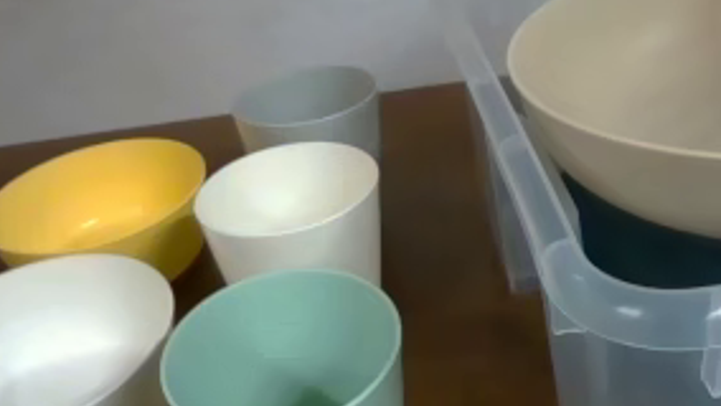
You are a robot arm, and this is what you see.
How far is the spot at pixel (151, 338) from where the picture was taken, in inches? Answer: 15 in.
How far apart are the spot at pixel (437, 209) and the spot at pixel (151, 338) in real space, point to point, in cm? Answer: Somewhere around 17 cm.
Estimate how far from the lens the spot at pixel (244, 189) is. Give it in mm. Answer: 365 mm, roughly.
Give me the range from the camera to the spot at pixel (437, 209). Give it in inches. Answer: The spot at pixel (437, 209) sits about 18 in away.
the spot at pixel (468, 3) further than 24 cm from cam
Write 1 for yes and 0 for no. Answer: 1
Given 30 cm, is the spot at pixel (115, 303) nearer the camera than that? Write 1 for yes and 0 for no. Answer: 0
